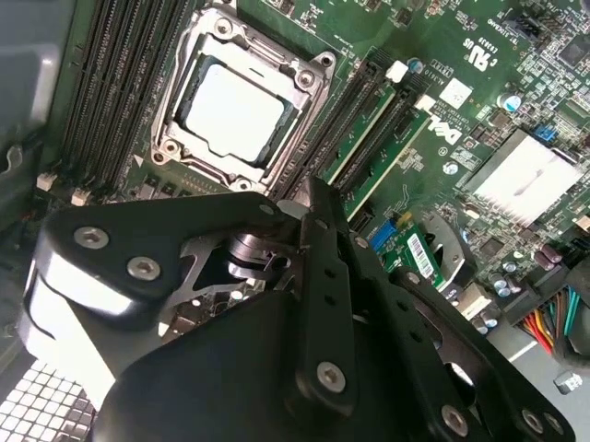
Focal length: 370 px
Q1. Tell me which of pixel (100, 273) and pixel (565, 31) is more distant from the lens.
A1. pixel (565, 31)

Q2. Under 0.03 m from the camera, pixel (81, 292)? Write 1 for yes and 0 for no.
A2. 0

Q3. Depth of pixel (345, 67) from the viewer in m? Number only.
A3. 0.186

